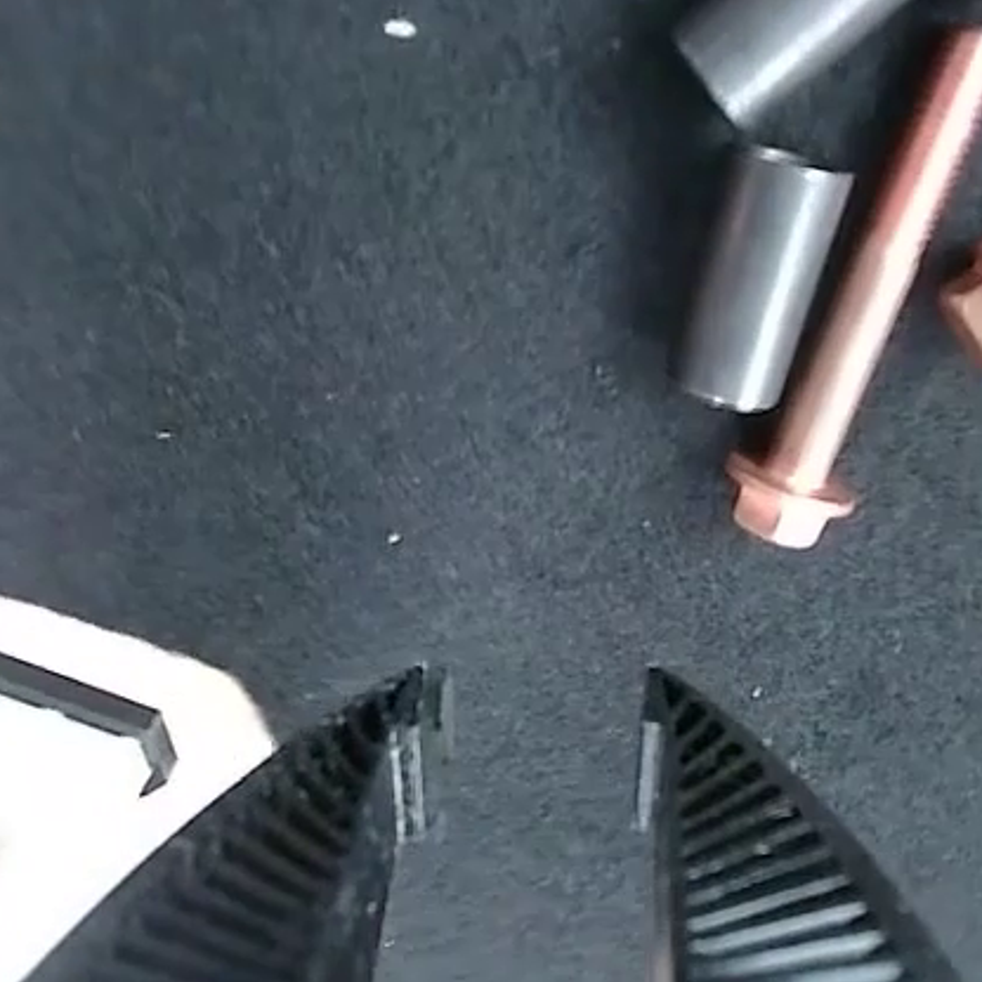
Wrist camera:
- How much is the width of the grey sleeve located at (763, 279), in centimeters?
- 1.8 cm.
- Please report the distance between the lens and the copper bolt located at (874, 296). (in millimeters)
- 173 mm.
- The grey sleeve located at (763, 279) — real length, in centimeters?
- 4.0 cm.
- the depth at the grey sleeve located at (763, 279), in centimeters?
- 16.7 cm.
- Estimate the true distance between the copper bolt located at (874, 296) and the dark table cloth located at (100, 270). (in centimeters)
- 12.7 cm.
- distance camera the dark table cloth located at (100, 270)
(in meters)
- 0.180 m.
